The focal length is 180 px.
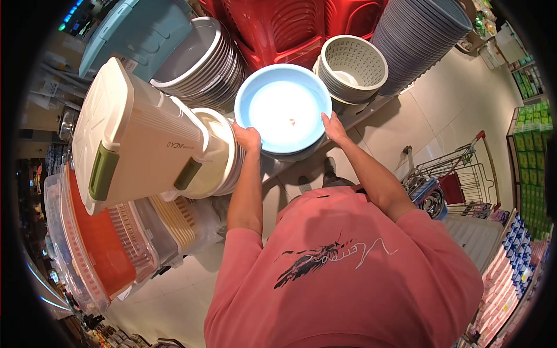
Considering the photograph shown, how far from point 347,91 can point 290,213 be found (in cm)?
46.7

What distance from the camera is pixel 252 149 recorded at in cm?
50.3

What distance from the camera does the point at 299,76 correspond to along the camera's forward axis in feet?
1.90

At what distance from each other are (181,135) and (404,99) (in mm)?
1860

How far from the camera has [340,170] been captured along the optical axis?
1.40 meters

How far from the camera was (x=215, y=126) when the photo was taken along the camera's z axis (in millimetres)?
644

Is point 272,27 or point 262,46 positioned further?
point 262,46

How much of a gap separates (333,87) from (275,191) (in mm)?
1059

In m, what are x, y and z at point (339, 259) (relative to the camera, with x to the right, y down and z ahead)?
(0.082, 0.127, 0.248)

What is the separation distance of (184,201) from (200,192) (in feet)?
0.65

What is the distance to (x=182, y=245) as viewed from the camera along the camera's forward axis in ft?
1.78

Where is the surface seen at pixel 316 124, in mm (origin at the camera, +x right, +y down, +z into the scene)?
(108, -193, 618)

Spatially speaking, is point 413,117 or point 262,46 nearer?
point 262,46

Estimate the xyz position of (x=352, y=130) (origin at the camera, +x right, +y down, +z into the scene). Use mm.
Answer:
(571, -415, 1440)

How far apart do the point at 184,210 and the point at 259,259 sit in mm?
578

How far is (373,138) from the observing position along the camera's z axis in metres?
1.42

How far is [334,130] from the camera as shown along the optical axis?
20.25 inches

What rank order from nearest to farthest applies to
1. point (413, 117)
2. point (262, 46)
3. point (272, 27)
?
point (272, 27) < point (262, 46) < point (413, 117)

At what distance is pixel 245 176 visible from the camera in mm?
447

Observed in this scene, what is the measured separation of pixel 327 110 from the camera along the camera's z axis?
562 millimetres

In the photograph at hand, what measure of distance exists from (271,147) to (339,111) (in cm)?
46.7

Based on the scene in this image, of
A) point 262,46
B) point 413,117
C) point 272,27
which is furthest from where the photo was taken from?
point 413,117

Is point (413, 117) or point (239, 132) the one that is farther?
point (413, 117)
